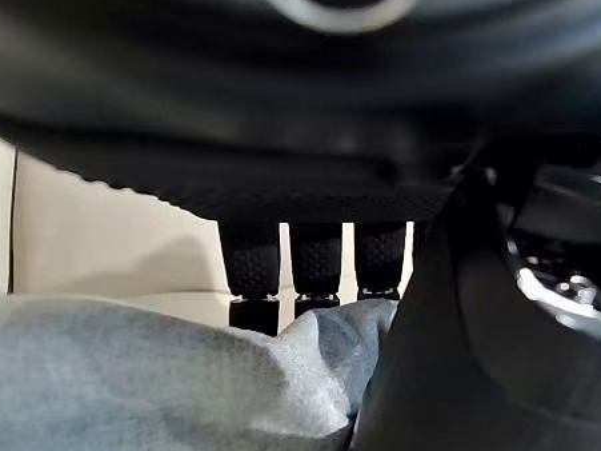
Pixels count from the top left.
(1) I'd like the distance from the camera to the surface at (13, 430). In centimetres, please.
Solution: The surface at (13, 430) sits about 10.4 cm away.
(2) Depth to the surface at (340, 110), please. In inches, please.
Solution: About 2.5 in from the camera.
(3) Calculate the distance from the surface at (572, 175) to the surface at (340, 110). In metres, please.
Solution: Straight line: 0.037 m.
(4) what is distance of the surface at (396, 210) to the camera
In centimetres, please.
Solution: Depth: 9.2 cm.
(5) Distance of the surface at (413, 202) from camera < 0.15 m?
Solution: yes
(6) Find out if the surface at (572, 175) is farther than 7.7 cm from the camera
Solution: no
